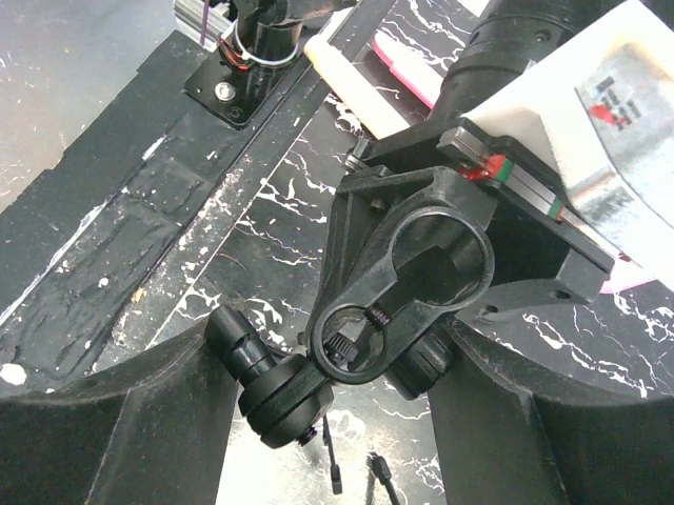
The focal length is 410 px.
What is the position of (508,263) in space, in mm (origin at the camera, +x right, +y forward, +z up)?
(63, 153, -3)

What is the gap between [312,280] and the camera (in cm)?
39.7

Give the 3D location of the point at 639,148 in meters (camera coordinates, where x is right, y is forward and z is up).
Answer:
(0.057, 0.078, 0.021)

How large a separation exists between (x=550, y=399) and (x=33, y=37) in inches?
19.30

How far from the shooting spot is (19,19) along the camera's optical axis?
0.37m

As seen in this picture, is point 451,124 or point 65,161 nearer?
point 451,124

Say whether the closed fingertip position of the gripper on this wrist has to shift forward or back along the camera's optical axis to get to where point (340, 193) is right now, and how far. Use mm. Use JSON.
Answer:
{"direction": "forward", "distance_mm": 47}

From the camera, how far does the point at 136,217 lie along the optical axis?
0.36 m

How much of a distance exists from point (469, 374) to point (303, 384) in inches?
1.65

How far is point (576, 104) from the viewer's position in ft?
0.30

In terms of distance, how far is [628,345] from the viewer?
1.641 ft

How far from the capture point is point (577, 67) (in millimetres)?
94

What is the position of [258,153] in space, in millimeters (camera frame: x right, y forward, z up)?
(-80, 417, 105)

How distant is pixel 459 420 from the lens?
0.10 meters

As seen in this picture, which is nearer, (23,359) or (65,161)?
(23,359)

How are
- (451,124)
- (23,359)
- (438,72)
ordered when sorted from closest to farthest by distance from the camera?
1. (451,124)
2. (23,359)
3. (438,72)

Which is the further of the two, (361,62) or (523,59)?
(361,62)

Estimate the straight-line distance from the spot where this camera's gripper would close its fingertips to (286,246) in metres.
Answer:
0.26

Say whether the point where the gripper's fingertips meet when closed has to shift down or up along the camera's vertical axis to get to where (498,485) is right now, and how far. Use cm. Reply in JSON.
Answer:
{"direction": "down", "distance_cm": 2.4}

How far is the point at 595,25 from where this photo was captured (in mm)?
91

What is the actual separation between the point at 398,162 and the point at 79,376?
0.31 m

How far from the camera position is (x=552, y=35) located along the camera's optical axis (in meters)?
0.16

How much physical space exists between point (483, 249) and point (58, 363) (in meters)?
0.34

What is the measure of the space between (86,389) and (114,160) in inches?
13.89

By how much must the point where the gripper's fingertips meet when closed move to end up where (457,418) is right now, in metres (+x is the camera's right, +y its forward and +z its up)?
(0.032, -0.045, -0.021)

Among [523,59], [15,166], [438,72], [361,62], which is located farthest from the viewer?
[438,72]

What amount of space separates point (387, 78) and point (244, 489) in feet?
1.47
